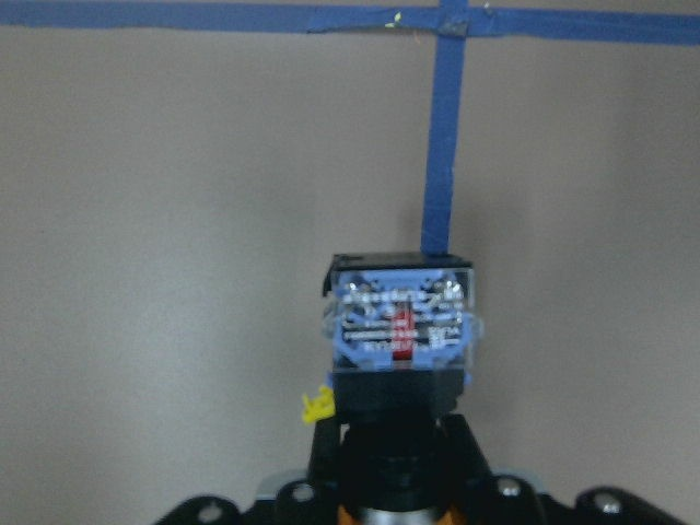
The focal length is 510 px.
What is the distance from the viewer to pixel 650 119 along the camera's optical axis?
17.4cm

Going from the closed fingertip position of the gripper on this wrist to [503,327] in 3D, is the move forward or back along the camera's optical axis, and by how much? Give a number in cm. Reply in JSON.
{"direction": "forward", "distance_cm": 2.5}

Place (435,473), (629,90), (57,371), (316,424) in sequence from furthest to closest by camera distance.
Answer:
(57,371), (629,90), (316,424), (435,473)

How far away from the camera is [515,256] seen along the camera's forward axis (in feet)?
0.60

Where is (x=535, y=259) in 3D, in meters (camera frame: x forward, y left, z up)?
(0.182, -0.066, 0.002)

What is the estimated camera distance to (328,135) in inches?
7.18

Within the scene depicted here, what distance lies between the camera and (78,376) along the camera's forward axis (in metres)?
0.20

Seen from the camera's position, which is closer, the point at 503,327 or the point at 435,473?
the point at 435,473

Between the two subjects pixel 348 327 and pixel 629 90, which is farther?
pixel 629 90

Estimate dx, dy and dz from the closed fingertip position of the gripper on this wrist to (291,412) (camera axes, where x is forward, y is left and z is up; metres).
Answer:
(0.034, 0.035, 0.001)

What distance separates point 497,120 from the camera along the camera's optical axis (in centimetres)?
17.8

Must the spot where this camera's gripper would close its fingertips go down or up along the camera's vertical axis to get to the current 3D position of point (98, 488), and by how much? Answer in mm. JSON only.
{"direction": "down", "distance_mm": 33}

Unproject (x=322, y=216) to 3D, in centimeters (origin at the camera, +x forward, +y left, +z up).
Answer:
(18.6, 1.1, 1.8)

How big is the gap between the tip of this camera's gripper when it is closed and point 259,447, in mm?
62

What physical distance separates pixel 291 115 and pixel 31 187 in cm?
10.4

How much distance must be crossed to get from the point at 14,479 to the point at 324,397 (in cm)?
14.8

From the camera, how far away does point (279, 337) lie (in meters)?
0.19

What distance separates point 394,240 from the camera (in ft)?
0.60

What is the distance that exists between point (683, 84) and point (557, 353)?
4.02 inches

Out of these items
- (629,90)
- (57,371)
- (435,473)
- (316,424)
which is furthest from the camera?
(57,371)

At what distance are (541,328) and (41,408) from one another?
7.75 inches

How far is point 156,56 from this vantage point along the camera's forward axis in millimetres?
184

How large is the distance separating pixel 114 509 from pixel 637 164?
0.24m

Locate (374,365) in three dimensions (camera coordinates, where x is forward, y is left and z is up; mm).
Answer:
(136, -6, -27)

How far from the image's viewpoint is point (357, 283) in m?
0.14

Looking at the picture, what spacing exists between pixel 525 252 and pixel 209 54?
13.4cm

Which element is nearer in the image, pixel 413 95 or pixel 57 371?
pixel 413 95
